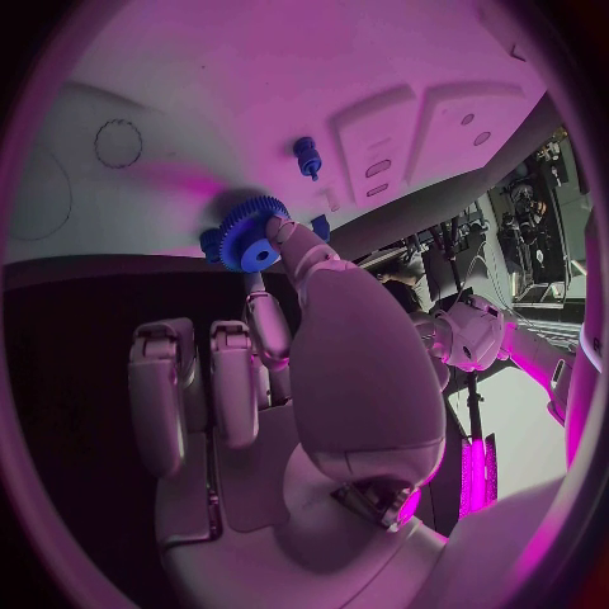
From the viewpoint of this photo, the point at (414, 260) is 136.3 cm away.
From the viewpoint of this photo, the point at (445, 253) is 58.8 cm away.
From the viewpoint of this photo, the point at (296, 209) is 16.0 cm away.
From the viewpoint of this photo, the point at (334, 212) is 19.2 cm away.
